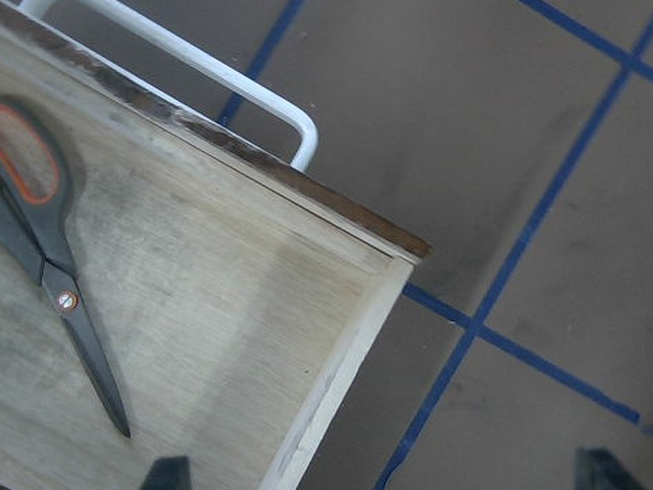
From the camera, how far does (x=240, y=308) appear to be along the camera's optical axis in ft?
1.17

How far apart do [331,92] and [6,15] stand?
23.6cm

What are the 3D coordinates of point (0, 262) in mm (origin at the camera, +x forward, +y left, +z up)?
(344, 177, -10)

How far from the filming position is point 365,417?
0.48 meters

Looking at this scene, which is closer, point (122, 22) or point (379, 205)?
point (122, 22)

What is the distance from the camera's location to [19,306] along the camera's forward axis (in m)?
0.34

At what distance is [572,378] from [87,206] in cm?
37.2

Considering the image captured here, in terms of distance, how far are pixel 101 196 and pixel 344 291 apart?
14.5 cm

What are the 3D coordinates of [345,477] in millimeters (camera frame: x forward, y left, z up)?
(485, -15, -178)

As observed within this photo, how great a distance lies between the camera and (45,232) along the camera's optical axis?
1.110ft

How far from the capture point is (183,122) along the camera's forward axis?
29.2 cm

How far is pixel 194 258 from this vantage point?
1.159 feet

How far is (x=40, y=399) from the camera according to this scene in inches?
13.57

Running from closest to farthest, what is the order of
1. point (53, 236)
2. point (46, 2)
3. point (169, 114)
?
1. point (169, 114)
2. point (46, 2)
3. point (53, 236)

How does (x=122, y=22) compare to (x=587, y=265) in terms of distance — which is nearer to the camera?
(x=122, y=22)

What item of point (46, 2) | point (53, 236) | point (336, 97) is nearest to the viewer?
point (46, 2)

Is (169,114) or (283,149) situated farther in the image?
(283,149)

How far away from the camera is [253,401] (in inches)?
13.95

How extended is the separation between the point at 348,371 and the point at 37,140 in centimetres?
20.9

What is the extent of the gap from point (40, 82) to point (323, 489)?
0.35 m

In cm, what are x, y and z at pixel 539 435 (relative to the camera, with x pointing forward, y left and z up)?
(49.0, -16.5, -14.8)

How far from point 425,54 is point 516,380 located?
0.844 feet

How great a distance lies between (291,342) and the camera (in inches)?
14.06
